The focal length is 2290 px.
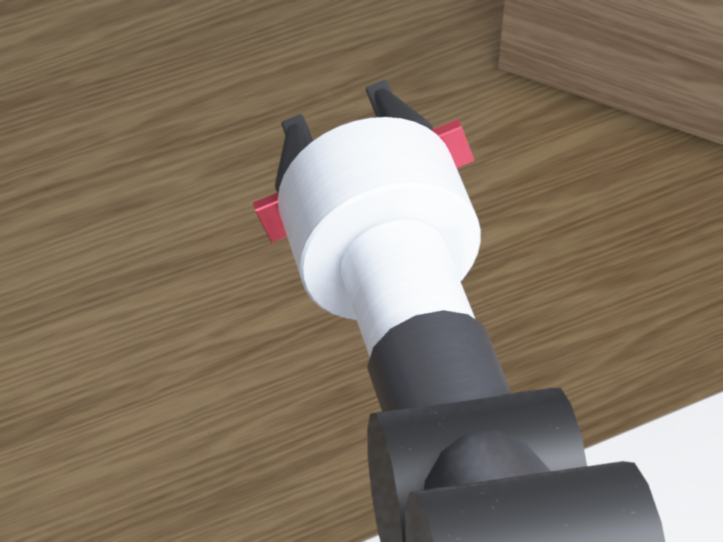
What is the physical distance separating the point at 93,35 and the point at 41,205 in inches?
11.34

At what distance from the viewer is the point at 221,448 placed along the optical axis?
238.1 cm

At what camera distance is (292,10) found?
2.833 m

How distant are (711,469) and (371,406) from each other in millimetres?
1152

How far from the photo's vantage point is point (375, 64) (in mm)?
2772

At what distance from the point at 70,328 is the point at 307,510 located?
0.352 meters

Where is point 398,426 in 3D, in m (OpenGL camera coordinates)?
(0.014, -0.058, -0.850)

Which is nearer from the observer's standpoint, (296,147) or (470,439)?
(470,439)

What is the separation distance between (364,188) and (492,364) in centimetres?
9.6

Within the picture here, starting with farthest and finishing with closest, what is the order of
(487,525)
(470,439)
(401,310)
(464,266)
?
(464,266) → (401,310) → (470,439) → (487,525)

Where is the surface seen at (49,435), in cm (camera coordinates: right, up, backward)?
(-32.5, -17.2, -238.6)

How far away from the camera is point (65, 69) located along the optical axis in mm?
2751

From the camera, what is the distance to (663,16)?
2.524 metres

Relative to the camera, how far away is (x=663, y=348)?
248.7 cm

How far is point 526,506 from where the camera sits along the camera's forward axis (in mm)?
717

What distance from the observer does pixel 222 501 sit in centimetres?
233.6

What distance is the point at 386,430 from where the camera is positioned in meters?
0.847

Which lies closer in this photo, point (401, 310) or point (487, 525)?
point (487, 525)

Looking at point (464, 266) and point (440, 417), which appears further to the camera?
point (464, 266)

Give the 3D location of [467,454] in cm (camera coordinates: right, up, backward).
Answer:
(3.8, -6.6, -81.9)

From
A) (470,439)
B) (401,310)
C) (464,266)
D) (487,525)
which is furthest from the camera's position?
(464,266)

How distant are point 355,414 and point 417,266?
1498 mm

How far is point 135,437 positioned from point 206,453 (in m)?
0.077
